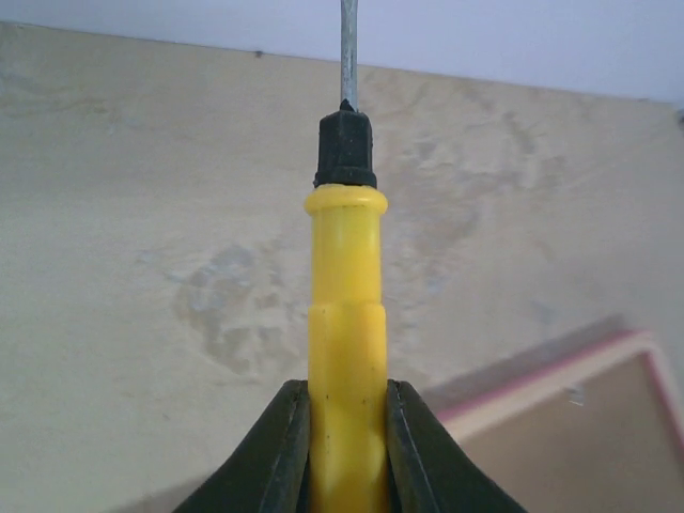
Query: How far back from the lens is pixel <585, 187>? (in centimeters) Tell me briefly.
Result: The camera sees pixel <585, 187> at a depth of 42.0 centimeters.
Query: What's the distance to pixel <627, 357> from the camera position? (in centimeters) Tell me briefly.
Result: Pixel <627, 357> appears at a camera distance of 35.9 centimeters.
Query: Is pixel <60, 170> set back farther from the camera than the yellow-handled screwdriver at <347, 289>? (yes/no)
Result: yes
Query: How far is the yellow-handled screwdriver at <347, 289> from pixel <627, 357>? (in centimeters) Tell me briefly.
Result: The estimated distance from pixel <627, 357> to the yellow-handled screwdriver at <347, 289> is 37.6 centimeters.
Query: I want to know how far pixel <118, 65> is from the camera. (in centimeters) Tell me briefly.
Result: Looking through the camera, pixel <118, 65> is about 25.4 centimeters away.
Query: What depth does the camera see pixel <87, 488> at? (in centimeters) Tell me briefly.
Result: Pixel <87, 488> sits 19.2 centimeters from the camera.
